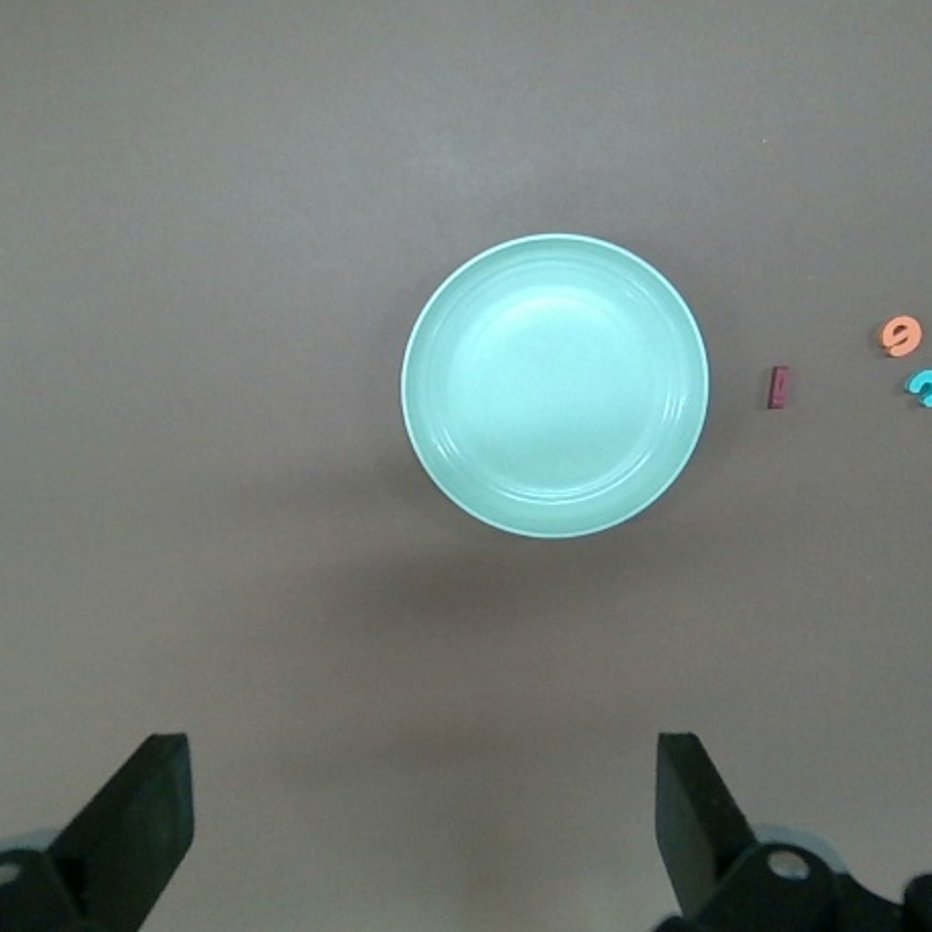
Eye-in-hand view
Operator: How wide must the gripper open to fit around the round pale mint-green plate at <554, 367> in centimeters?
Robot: 19.7 cm.
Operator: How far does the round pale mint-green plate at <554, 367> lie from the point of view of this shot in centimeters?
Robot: 52.5 cm.
